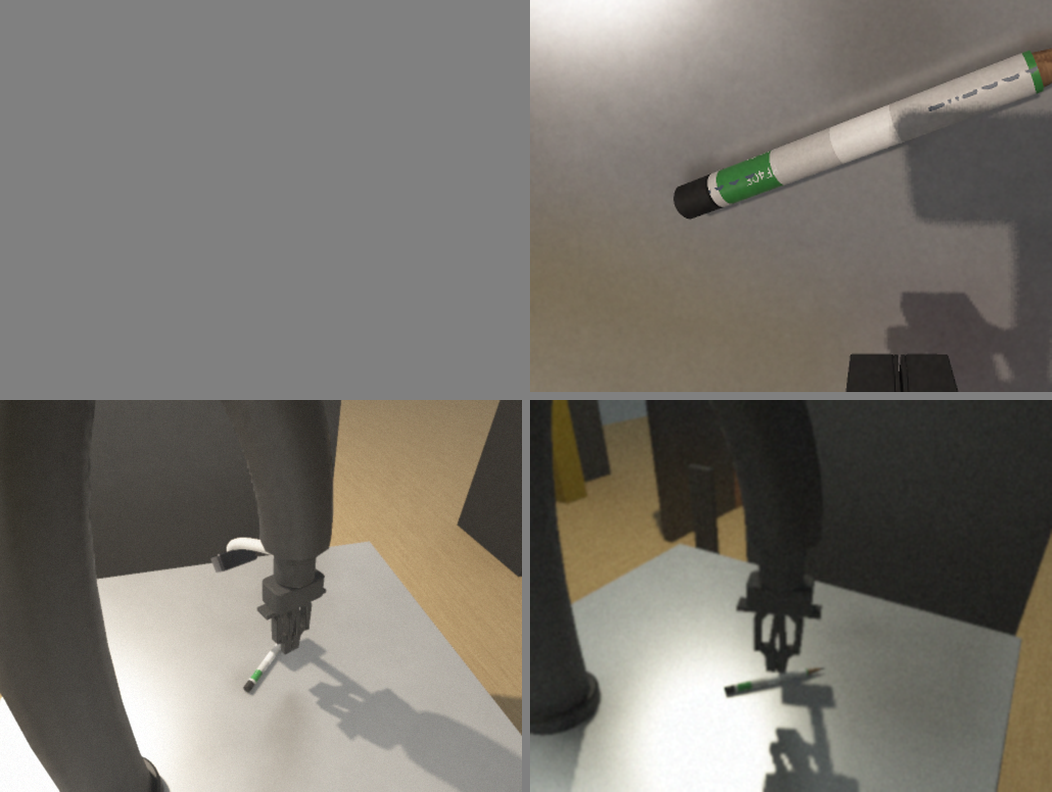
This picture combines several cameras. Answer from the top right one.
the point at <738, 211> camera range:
0.165m
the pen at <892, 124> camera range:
0.125m
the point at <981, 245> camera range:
0.161m
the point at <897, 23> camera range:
0.119m
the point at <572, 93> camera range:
0.145m
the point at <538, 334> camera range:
0.223m
